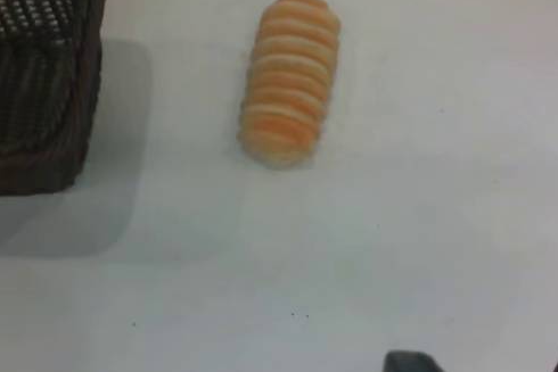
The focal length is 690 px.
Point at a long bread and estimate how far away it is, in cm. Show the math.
Position in the image: (289, 80)
Endpoints: (247, 70), (331, 89)
Apparent size = sqrt((331 - 247)**2 + (89 - 70)**2) = 86 px
Actual size ~ 6.4 cm
Depth = focal length * actual size / apparent size = 690 * 6.4 / 86 = 51.3 cm
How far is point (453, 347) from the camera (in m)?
0.43
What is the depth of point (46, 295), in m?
0.48
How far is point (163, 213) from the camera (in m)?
0.50
